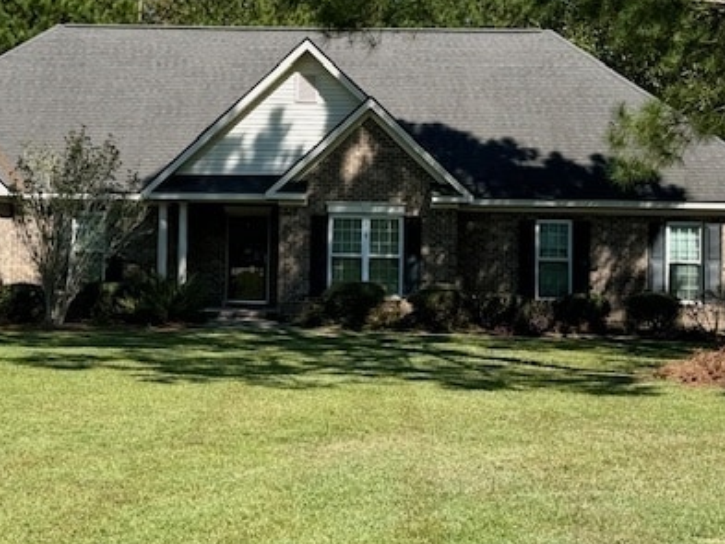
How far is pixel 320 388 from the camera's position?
12.9m

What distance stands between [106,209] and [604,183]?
9.82 metres

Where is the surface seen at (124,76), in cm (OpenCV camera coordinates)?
(-565, -464, 2756)

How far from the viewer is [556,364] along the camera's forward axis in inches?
638

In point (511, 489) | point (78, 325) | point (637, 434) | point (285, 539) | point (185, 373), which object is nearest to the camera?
point (285, 539)

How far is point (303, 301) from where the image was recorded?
22857 mm

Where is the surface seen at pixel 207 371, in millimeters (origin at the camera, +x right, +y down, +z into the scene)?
(-1891, 1212, 14344)

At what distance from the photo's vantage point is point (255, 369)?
14694 mm

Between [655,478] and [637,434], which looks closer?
[655,478]

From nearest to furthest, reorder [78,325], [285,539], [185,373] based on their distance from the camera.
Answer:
[285,539], [185,373], [78,325]

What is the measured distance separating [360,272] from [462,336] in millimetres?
2896

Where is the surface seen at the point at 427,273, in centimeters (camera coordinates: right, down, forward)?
(124, 3, 2283)

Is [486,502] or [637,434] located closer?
[486,502]

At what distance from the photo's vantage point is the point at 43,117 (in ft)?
85.3

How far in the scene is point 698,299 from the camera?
77.1ft

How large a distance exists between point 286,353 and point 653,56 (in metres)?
7.74

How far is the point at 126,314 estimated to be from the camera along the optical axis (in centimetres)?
2236

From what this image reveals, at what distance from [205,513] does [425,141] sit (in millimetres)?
18577

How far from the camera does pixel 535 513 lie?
23.0 ft

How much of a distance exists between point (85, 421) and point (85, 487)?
2.76m

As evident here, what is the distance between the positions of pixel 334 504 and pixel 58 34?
24394 millimetres

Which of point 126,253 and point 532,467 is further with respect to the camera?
point 126,253

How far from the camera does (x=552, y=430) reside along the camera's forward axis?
10172 millimetres
